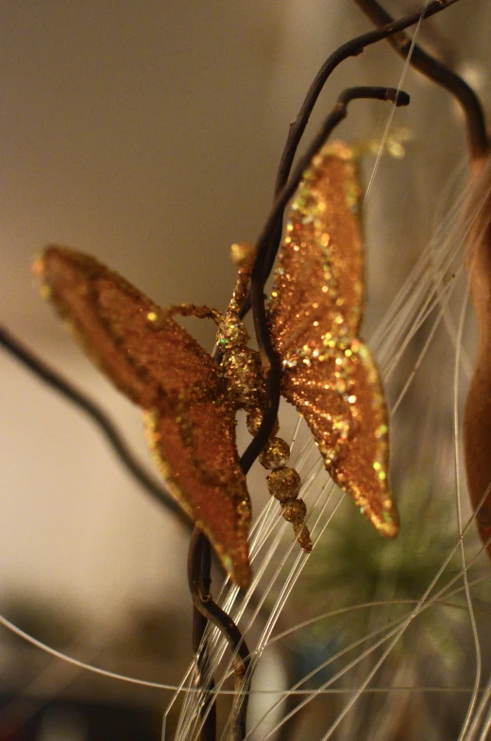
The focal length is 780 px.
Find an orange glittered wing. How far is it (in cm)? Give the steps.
Pixel: (331, 333)
Endpoints: (314, 158), (380, 531)
Apparent size = sqrt((380 - 314)^2 + (531 - 158)^2) = 379 px
True size ≈ 7.9 cm
Depth = focal length * true size / apparent size = 780 * 7.9 / 379 = 16.3 cm
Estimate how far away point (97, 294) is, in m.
0.15
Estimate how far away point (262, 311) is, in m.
0.18
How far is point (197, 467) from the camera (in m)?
0.16
